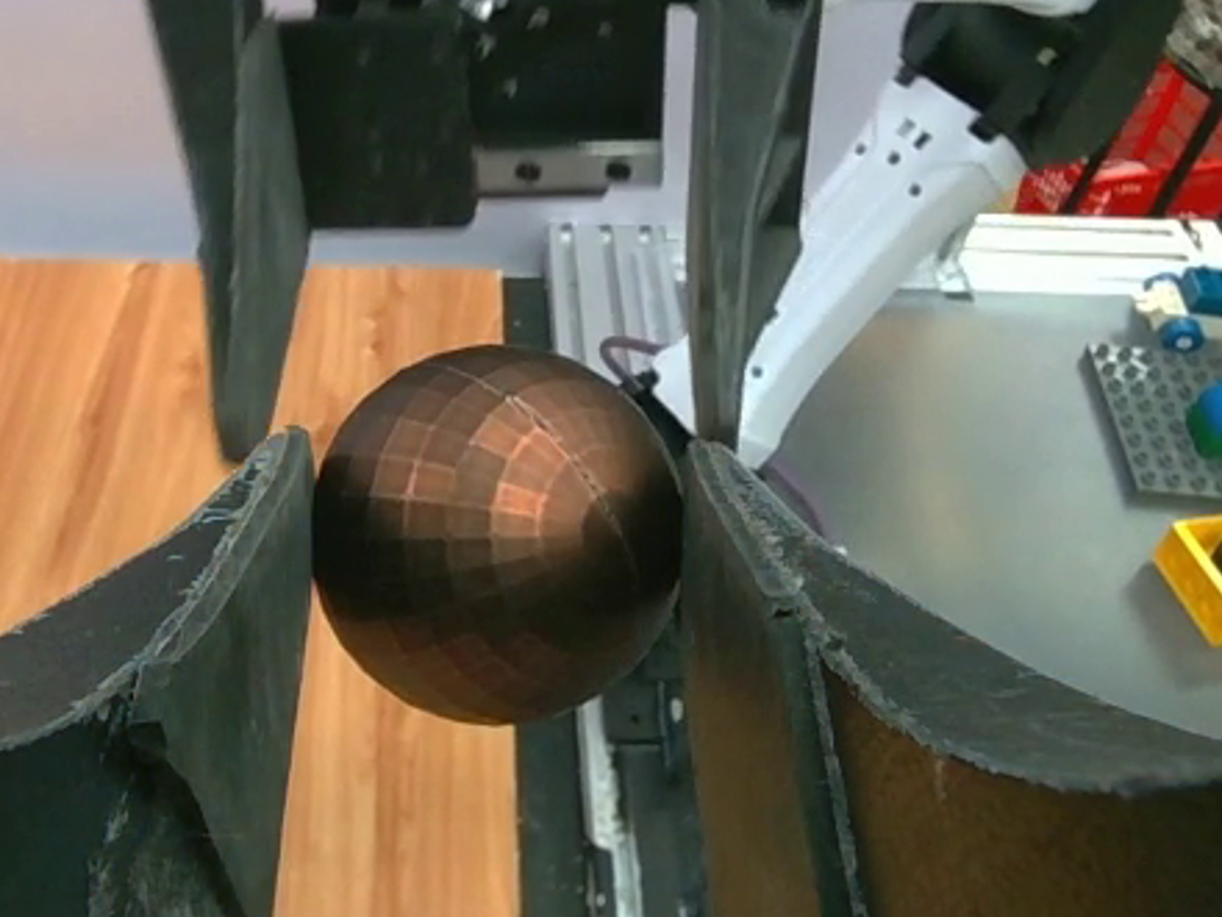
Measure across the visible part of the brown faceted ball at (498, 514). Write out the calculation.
Real span ≈ 4.4 cm
Edges: (498, 348), (498, 723)
Apparent span = 723 - 348 = 375 px
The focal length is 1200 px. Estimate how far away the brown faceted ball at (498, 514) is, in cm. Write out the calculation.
Depth = focal length · real span / apparent span = 1200 · 4.4 / 375 = 14.1 cm
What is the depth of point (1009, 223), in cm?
94.3
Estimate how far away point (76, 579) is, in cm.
67.4
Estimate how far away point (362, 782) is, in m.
0.602
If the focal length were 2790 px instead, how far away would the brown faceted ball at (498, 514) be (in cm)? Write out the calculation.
Depth = focal length · real span / apparent span = 2790 · 4.4 / 375 = 32.7 cm
